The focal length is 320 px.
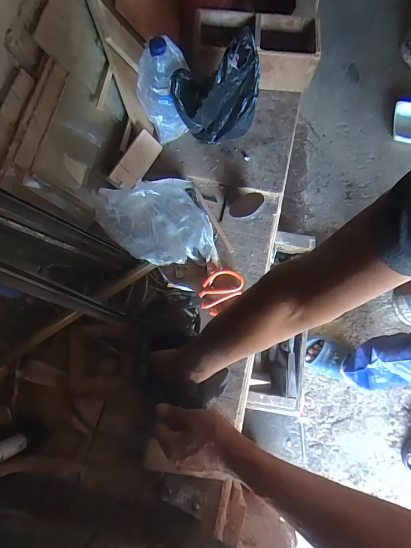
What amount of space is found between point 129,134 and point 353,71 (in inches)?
48.01

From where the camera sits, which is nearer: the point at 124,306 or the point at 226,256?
the point at 124,306

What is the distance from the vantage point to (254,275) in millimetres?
705

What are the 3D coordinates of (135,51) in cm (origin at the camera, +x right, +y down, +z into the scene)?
(-15.6, -49.8, 71.5)

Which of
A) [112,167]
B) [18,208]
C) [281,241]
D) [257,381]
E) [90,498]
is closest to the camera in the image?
[18,208]

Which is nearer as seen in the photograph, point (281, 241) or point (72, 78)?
point (72, 78)

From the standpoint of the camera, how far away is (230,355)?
42.3 centimetres

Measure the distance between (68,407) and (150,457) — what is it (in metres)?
0.19

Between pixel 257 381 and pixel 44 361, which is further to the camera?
pixel 257 381

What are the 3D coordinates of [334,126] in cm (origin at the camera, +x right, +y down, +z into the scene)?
(53.6, -61.0, 132.8)

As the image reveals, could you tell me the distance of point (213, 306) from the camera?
0.67 metres

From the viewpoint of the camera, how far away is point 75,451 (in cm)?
57.7

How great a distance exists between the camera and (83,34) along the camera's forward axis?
2.175ft

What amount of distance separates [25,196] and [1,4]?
0.31 metres

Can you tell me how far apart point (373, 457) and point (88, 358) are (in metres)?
0.99

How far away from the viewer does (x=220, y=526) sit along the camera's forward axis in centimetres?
57.9

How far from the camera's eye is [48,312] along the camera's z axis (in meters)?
0.57

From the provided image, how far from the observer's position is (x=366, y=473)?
1032mm

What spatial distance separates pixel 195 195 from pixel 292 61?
1.265ft

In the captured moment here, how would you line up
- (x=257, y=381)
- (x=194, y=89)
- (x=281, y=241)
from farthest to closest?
(x=281, y=241)
(x=257, y=381)
(x=194, y=89)

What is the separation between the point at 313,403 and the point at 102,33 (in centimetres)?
118.5

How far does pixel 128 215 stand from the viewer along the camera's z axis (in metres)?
0.60

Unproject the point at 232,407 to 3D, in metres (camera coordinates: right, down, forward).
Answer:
(0.053, 0.260, 0.626)
